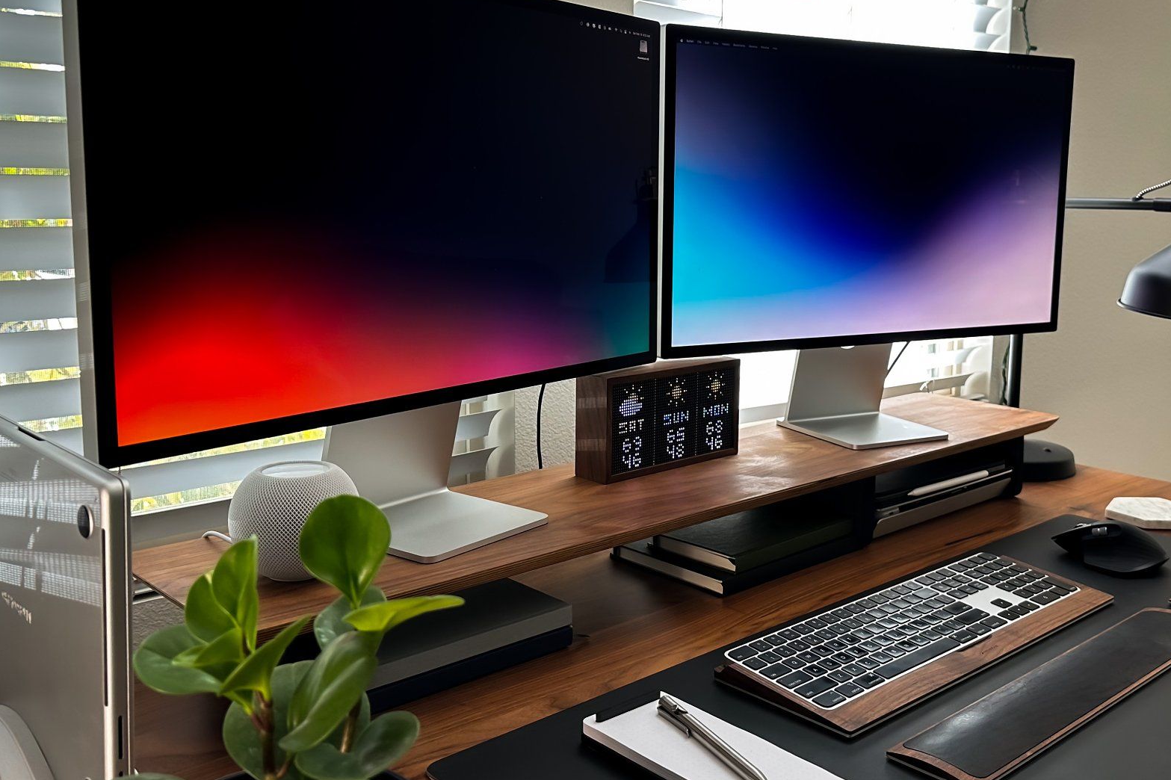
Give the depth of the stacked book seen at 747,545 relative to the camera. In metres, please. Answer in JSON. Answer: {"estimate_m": 1.36}
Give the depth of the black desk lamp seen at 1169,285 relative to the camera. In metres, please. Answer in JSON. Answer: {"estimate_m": 1.62}
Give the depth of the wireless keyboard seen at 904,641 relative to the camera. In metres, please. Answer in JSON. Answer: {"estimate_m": 1.20}
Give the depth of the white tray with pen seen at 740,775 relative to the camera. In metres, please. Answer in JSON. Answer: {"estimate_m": 0.98}
